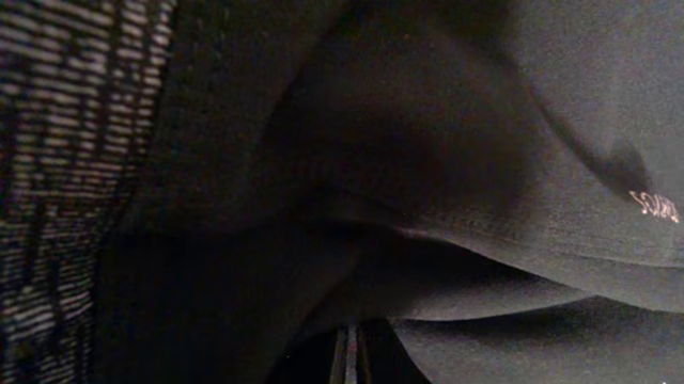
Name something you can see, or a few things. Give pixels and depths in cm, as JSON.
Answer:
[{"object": "grey-flecked waistband", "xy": [64, 160], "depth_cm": 5.2}]

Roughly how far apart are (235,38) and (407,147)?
0.155ft

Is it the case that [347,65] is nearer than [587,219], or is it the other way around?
[347,65]

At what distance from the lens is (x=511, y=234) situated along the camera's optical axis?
4.10 inches

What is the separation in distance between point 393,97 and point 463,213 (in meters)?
0.039

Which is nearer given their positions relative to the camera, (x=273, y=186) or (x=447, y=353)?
(x=273, y=186)

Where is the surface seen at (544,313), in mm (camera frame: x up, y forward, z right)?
(-45, 128, 74)

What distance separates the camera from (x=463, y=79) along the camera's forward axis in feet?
0.285

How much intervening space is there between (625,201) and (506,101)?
0.203 feet

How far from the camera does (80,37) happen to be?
0.155 feet

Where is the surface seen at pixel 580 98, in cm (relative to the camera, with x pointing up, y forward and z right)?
(2.8, 10.2, 7.0)

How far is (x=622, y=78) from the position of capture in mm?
105

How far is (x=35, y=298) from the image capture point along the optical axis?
56mm

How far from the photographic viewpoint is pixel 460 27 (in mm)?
87

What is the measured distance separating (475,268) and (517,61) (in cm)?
6.1

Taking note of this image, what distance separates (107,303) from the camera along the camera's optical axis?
65 millimetres

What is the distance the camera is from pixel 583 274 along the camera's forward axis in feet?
0.391

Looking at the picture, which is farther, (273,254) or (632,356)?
(632,356)
